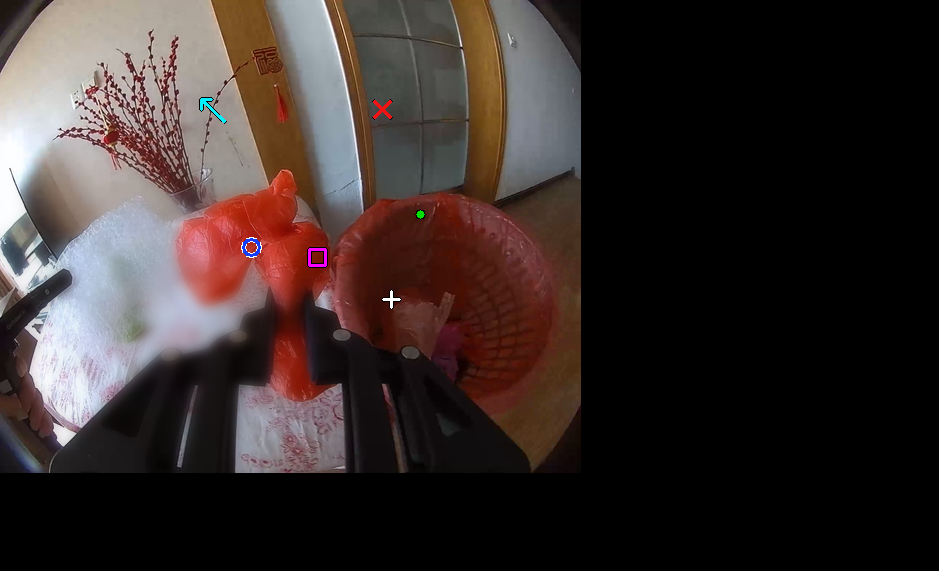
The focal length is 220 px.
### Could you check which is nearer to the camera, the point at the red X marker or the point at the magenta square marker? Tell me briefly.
the point at the magenta square marker

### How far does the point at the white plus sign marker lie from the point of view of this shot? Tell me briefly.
0.312 meters or so.

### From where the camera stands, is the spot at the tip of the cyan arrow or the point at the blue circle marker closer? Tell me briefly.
The closer one is the point at the blue circle marker.

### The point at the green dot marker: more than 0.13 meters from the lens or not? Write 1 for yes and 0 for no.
1

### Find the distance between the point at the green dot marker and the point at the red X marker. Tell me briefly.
It comes to 0.985 meters.

